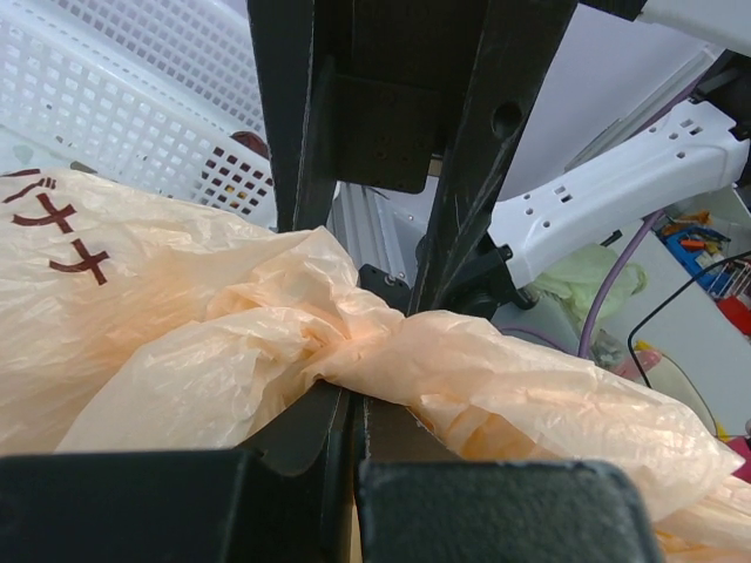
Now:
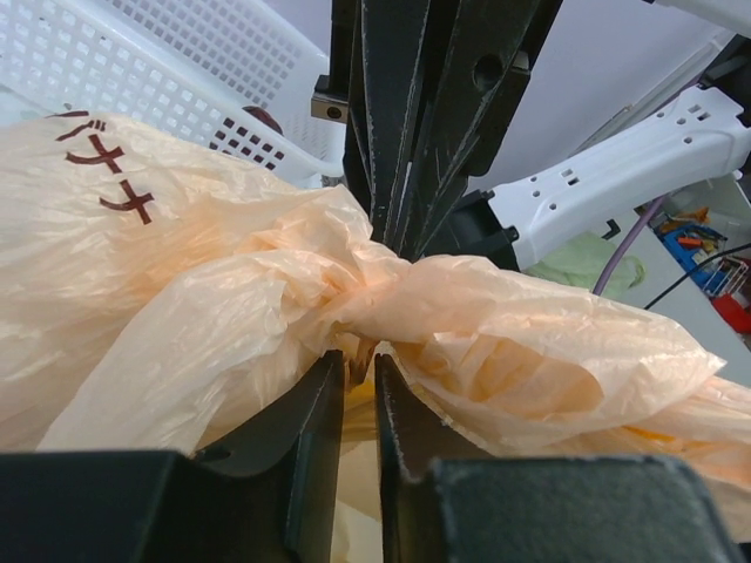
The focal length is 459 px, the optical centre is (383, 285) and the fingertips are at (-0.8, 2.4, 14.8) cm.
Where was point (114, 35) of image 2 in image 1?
[100, 71]
